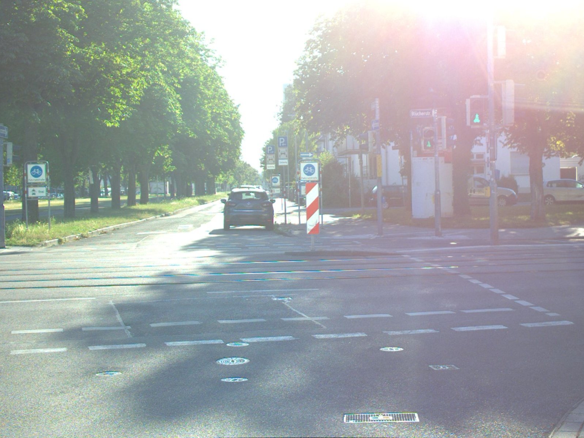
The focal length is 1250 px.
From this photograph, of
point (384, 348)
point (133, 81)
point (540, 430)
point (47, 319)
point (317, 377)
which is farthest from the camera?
point (133, 81)

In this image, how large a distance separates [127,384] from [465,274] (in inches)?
374

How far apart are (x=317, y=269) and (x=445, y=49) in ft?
49.1

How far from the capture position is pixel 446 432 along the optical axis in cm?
769

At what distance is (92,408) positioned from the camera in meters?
8.80

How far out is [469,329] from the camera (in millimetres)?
12420

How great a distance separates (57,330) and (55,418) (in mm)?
4802

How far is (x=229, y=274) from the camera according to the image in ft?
64.2

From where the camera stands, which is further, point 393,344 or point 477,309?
point 477,309

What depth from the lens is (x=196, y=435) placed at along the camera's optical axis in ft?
25.8

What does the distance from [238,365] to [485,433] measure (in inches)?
131

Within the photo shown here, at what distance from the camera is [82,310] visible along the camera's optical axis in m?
14.7

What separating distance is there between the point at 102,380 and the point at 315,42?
4776 cm

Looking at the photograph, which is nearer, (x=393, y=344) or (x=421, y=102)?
(x=393, y=344)

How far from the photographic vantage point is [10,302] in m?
15.7

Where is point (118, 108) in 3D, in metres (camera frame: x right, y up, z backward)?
(-7.58, 4.78, -54.77)

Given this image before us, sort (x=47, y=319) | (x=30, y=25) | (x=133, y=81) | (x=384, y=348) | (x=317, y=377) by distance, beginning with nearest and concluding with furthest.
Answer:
1. (x=317, y=377)
2. (x=384, y=348)
3. (x=47, y=319)
4. (x=30, y=25)
5. (x=133, y=81)

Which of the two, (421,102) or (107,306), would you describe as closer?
(107,306)

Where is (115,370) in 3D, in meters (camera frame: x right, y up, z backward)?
(-1.46, -1.24, -10.32)

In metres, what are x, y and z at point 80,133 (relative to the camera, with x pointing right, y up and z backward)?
(-10.21, 4.10, -60.39)

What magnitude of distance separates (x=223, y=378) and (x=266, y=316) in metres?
3.93

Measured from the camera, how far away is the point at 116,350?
11.5 m

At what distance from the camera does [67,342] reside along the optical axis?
1200cm
